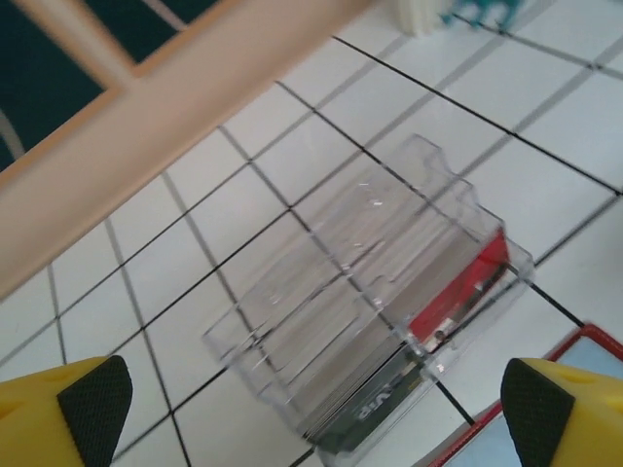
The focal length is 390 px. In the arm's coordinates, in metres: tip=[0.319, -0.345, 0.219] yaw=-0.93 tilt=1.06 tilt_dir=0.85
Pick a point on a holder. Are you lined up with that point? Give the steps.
Holder: at (352, 309)
Going straight down, the gripper lands at: (418, 442)
Offset right in the image ≈ -0.040 m
Offset up in the image ≈ 0.101 m
Image right, in the arm's axes = (cos(yaw), sin(yaw)) = (cos(-0.93), sin(-0.93)) = (0.598, -0.802)
Image up, in the arm's axes = (-sin(yaw), cos(yaw)) = (0.802, 0.598)
Move = offset right * image right + offset up * image up = -0.040 * (0.598, -0.802) + 0.101 * (0.802, 0.598) = (0.057, 0.092) m
Target = tip + move = (0.319, -0.345) + (0.057, 0.092) = (0.376, -0.253) m
Length of the move = sqrt(0.057^2 + 0.092^2) = 0.108 m
Lined up (within 0.02 m)? 0.108 >= 0.02, so no
